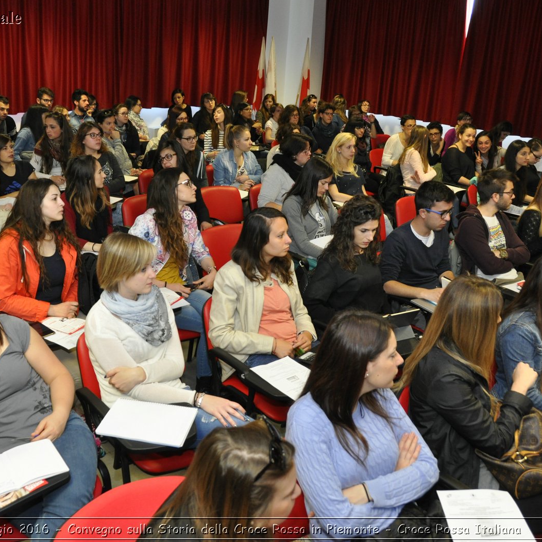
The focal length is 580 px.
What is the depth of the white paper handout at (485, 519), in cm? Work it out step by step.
Edges: (436, 491), (534, 541)
Actual size ≈ 34.6 cm
Size in the image = √((534 − 436)² + (541 − 491)²) = 110 px
Distance from the camera = focal length × actual size ÷ size in the image = 580 × 34.6 ÷ 110 = 182.4 cm
